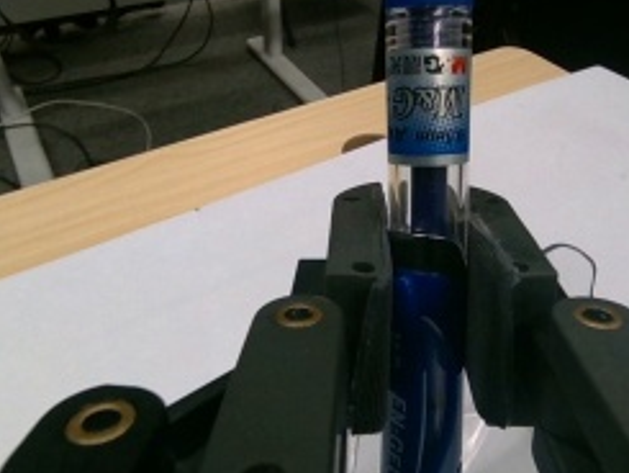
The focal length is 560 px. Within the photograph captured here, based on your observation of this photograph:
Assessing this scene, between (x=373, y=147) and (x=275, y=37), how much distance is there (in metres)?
1.442

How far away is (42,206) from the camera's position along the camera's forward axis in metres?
0.375

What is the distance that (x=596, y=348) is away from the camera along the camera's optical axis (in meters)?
0.065

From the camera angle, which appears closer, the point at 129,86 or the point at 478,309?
the point at 478,309

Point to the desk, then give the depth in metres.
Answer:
[93,214], 0.369 metres

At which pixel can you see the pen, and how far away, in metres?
(424, 307), 0.096 metres

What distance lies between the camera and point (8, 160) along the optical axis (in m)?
1.431

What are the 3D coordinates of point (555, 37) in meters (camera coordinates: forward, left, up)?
(0.958, -0.437, 0.361)

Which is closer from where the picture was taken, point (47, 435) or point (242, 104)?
point (47, 435)

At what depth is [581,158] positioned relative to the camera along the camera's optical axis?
385mm

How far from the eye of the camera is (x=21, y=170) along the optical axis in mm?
1368

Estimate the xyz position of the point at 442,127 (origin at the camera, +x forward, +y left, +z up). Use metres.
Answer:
(0.094, -0.022, 0.019)

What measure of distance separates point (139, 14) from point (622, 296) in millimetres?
2019

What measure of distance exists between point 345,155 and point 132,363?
0.632ft

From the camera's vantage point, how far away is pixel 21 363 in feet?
0.884

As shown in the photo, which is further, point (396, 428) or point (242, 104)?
point (242, 104)

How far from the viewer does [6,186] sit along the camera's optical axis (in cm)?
136.6

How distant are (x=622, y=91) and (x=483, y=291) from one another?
45.9 centimetres

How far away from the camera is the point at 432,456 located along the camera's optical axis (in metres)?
0.099
